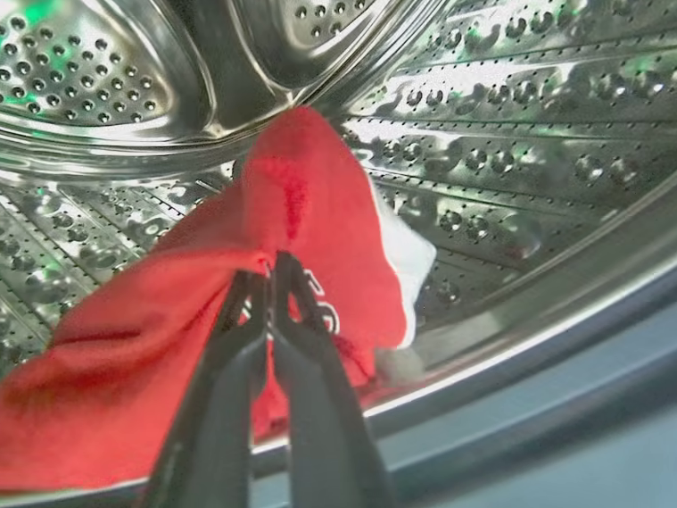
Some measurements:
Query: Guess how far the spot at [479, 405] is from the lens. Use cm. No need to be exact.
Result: Roughly 16cm
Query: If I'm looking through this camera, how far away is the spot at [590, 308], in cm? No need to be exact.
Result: Roughly 16cm
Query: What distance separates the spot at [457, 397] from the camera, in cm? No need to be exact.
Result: Roughly 17cm
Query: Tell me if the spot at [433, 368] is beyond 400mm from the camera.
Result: No
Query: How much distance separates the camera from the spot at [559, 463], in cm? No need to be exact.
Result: Roughly 14cm
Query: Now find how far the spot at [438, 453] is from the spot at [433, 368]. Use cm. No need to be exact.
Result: Roughly 3cm
